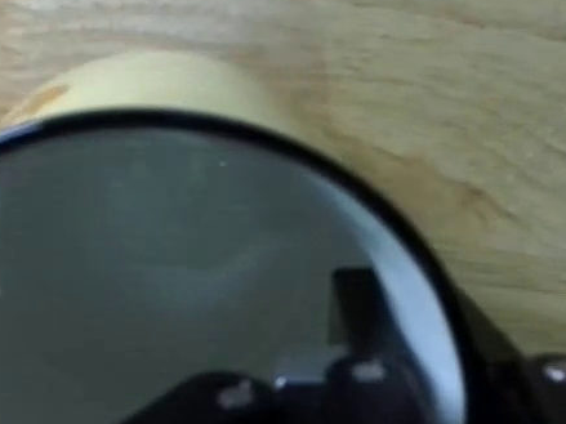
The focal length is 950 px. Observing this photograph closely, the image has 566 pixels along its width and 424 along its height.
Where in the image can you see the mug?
(75, 295)

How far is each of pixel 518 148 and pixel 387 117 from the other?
0.032 meters

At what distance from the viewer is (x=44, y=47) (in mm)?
205

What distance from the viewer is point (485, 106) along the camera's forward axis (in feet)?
0.725

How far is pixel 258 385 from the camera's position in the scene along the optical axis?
122mm

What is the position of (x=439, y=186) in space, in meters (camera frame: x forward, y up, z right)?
(0.224, 0.006, 0.036)

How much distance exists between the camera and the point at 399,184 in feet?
0.733

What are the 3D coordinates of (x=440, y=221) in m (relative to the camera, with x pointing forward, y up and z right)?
(0.226, -0.002, 0.037)

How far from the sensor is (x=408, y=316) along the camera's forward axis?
162 millimetres

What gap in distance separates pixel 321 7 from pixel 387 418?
118 mm

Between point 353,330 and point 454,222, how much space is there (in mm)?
87

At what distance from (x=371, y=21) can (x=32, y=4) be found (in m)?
0.075

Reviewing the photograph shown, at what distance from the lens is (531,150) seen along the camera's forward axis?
22.5 cm

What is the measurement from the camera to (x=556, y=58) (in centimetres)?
22.1

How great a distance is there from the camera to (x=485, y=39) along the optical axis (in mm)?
217
